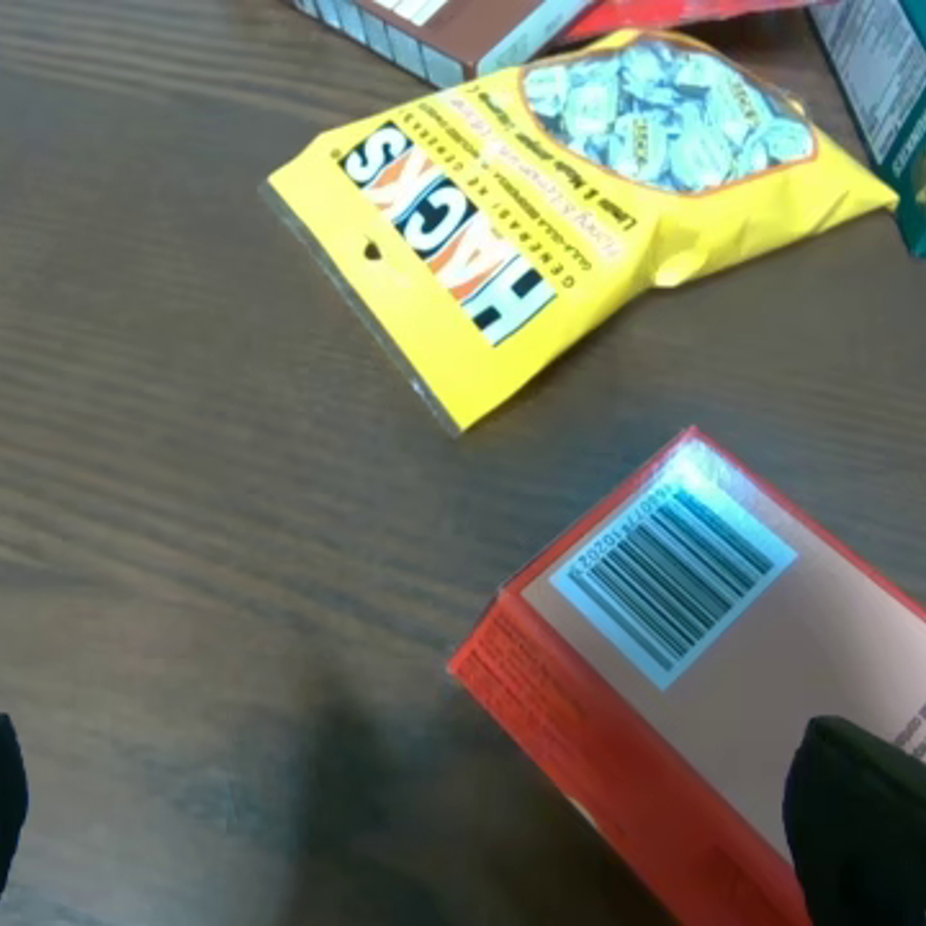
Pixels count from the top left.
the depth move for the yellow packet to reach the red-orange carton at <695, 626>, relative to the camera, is closer
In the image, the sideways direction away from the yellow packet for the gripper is left.
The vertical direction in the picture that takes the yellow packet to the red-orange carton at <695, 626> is down.
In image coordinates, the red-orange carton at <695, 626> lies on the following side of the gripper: right.
